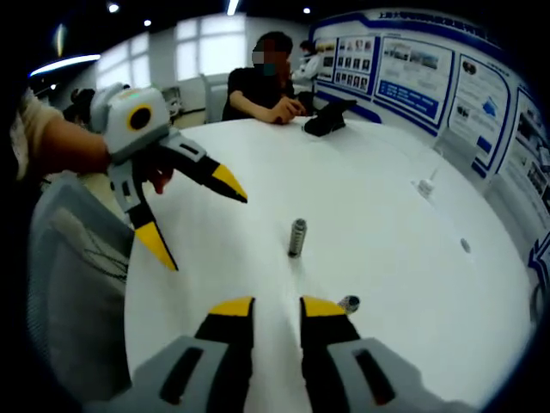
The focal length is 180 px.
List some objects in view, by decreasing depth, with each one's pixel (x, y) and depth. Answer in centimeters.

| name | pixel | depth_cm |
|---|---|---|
| gray mesh chair | [215, 86] | 91.4 |
| small white plastic object | [424, 187] | 30.8 |
| silver metal cylinder | [299, 226] | 17.3 |
| silver metal cylinder | [350, 304] | 11.8 |

